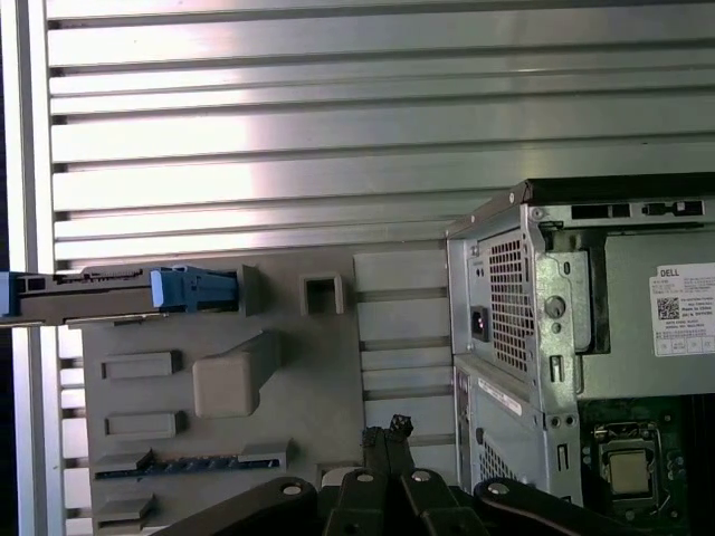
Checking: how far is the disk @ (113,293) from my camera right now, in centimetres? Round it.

around 20 centimetres

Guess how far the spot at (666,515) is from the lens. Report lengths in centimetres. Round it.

around 34 centimetres

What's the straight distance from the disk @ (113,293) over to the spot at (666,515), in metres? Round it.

around 0.42 metres

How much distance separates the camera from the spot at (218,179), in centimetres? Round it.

around 36 centimetres

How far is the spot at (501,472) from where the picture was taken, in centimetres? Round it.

around 25 centimetres

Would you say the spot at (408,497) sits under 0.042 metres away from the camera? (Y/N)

N

